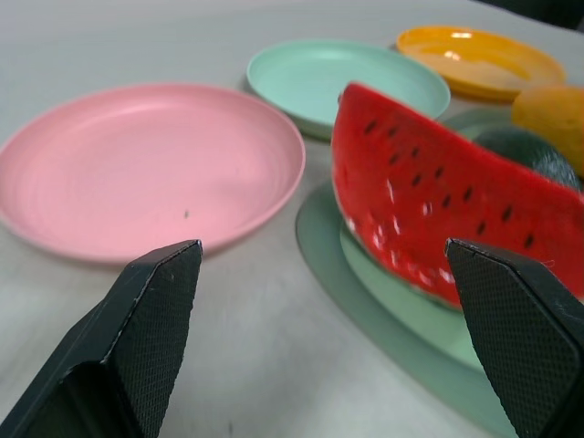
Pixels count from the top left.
closer to camera (point (x=292, y=253) vs point (x=567, y=120)) ... point (x=292, y=253)
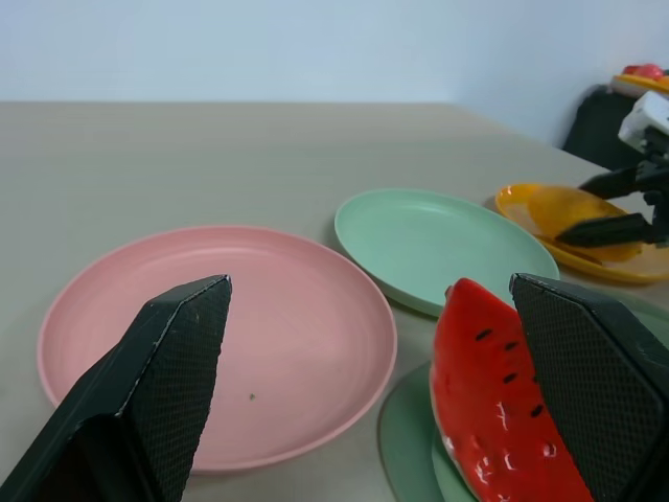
closer to camera (point (x=480, y=255) vs point (x=308, y=287)) ... point (x=308, y=287)
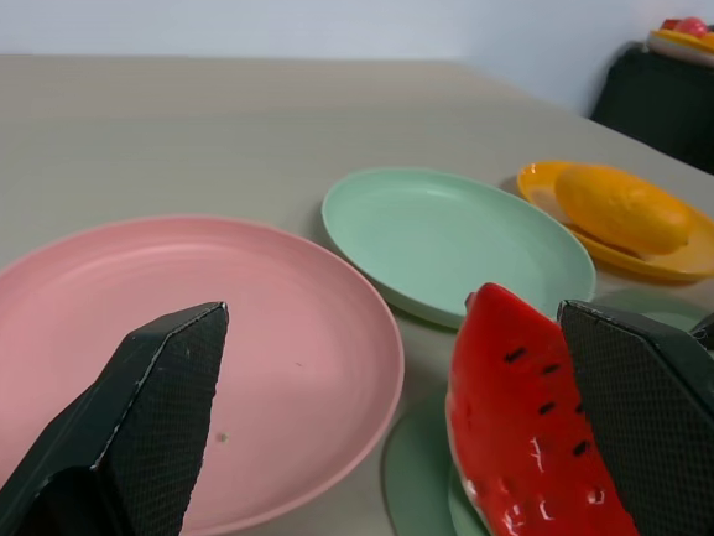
closer to camera (point (x=707, y=287) vs point (x=568, y=295)) ... point (x=568, y=295)
